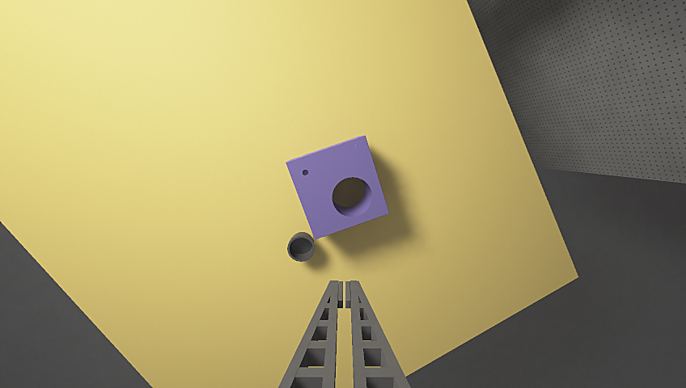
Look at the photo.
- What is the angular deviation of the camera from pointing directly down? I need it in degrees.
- 12°
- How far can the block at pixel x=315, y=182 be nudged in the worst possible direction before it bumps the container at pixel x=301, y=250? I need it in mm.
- 9 millimetres
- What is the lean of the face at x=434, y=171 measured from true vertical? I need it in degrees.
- 90°
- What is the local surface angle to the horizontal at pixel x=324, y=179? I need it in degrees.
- 0°
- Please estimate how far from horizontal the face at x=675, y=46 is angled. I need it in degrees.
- 90°
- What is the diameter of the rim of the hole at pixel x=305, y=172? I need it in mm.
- 6 millimetres
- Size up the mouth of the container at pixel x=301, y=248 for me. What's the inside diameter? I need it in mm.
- 28 millimetres
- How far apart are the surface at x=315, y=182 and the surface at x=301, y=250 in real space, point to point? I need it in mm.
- 103 millimetres
